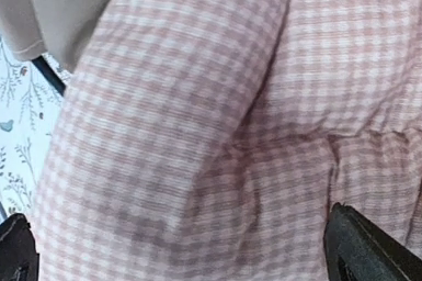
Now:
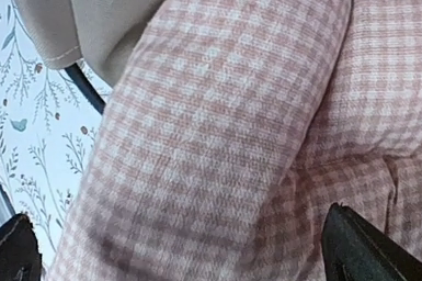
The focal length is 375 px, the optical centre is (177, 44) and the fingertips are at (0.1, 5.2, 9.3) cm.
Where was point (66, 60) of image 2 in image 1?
[32, 53]
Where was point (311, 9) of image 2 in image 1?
out of view
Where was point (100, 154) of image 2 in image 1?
[59, 132]
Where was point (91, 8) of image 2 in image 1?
[49, 5]
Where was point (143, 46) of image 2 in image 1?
[94, 38]
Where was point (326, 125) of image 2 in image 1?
[265, 106]
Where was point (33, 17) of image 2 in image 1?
[1, 14]
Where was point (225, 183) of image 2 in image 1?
[162, 154]
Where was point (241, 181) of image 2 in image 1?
[177, 152]
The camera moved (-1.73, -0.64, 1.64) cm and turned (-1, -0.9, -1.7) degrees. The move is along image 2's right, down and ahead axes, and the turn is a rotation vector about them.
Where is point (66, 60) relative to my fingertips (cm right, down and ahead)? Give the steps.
Same point in image 1: (32, 53)
Lens distortion: too large to triangulate
Estimated depth ≈ 12.8 cm
Right of the camera = (x - centre x) · depth / focal length = (66 - 177) · 12.8 / 375 = -3.8 cm
Down from the camera = (y - centre y) · depth / focal length = (60 - 44) · 12.8 / 375 = 0.5 cm
Offset = (right, down, depth) - fingertips = (-3.8, 0.5, 12.8) - (0.1, 5.2, 9.3) = (-3.9, -4.7, 3.5) cm
Between the fingers? no
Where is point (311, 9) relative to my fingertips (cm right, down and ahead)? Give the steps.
Same point in image 1: out of view, so can't triangulate
Estimated depth ≈ 11.4 cm
Right of the camera ≈ 4.3 cm
Down from the camera ≈ -1.1 cm
Offset = (right, down, depth) - fingertips = (4.3, -1.1, 11.4) - (0.1, 5.2, 9.3) = (4.2, -6.3, 2.1) cm
Between the fingers? no
